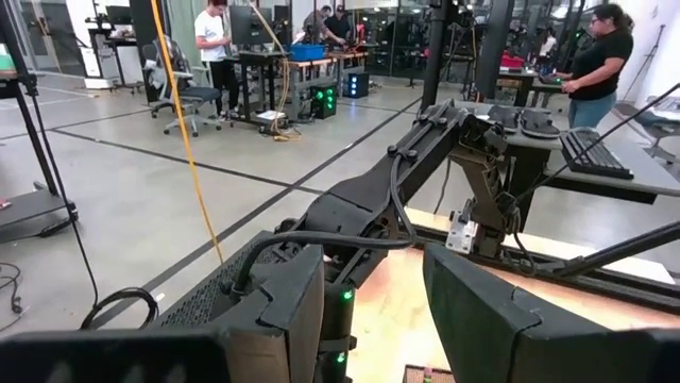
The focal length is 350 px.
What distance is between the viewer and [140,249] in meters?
2.110

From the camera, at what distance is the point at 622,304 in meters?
0.620

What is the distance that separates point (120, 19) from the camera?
16.572 ft

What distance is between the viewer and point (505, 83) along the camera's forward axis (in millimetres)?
3295

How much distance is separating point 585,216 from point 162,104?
16.121 feet

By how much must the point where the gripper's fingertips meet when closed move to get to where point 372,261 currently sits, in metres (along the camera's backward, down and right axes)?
(-0.179, 0.036, 0.015)

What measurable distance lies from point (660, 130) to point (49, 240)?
5.565 metres

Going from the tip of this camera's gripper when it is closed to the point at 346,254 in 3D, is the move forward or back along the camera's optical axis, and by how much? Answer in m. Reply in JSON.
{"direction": "forward", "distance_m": 0.182}

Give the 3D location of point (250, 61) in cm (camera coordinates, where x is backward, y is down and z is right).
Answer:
(-424.0, -165.4, -114.5)

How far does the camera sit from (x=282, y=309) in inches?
2.54

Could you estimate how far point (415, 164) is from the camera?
1.128 feet

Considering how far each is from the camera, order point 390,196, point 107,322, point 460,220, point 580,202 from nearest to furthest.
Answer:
1. point 390,196
2. point 460,220
3. point 107,322
4. point 580,202

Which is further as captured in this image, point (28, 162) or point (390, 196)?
point (28, 162)

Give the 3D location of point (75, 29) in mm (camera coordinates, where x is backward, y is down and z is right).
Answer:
(-5127, -2495, -4020)

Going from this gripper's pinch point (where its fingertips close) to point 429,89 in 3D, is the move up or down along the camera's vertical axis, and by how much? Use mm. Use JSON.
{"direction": "up", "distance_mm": 374}

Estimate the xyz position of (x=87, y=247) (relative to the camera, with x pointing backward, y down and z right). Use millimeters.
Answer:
(-2109, 324, -1580)

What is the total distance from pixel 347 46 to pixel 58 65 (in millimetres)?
4576

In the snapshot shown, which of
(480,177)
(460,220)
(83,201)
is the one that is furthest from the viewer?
(83,201)

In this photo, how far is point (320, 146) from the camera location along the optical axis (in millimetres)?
4044

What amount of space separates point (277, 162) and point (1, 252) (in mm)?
2145

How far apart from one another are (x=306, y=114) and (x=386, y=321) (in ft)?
15.462

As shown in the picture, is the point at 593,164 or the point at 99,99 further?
the point at 99,99

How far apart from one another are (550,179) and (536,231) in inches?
65.79

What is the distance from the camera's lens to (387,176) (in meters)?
0.331

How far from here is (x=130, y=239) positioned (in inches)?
86.49

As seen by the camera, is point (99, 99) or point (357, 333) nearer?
point (357, 333)

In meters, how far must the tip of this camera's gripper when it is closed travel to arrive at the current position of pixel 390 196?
0.203
